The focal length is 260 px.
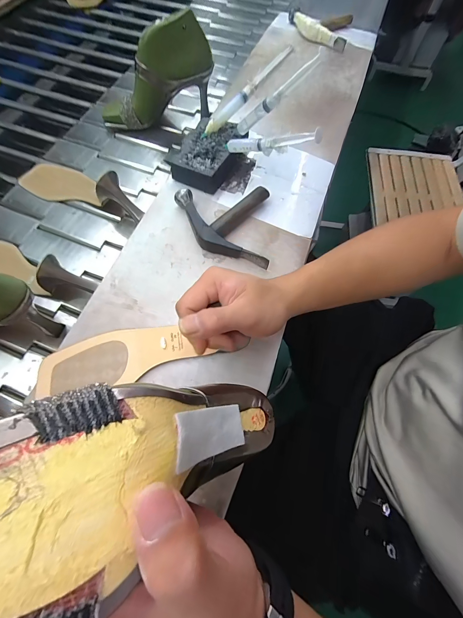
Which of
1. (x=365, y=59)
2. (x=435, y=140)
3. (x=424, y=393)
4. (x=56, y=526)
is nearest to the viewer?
(x=56, y=526)

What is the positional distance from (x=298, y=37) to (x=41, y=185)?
65.0 centimetres

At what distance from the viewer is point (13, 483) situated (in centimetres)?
9.6

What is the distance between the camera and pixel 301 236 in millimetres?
391

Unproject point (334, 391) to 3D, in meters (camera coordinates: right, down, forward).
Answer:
(0.197, 0.157, 0.500)

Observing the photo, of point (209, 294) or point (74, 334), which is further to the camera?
point (74, 334)

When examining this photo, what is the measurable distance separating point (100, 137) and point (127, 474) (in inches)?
25.80

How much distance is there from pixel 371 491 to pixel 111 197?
56.0 centimetres

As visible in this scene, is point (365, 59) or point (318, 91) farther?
point (365, 59)

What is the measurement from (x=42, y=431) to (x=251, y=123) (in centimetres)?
44.5

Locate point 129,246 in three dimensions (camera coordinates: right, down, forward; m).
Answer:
(-0.146, -0.090, 0.375)

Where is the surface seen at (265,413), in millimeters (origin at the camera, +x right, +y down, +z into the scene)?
(31, 94, 234)

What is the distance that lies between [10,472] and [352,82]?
77.0cm

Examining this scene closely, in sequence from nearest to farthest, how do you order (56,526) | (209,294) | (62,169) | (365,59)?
(56,526) → (209,294) → (62,169) → (365,59)

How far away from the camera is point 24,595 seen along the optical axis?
8.6cm

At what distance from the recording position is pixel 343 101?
1.710 feet

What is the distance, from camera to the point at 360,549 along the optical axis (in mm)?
352

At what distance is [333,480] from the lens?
422 millimetres

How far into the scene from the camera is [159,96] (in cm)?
50.6

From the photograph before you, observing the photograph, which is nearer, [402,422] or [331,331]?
[402,422]

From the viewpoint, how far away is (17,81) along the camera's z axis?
2.056 feet

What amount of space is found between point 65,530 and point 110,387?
0.171ft

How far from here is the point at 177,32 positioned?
441 millimetres
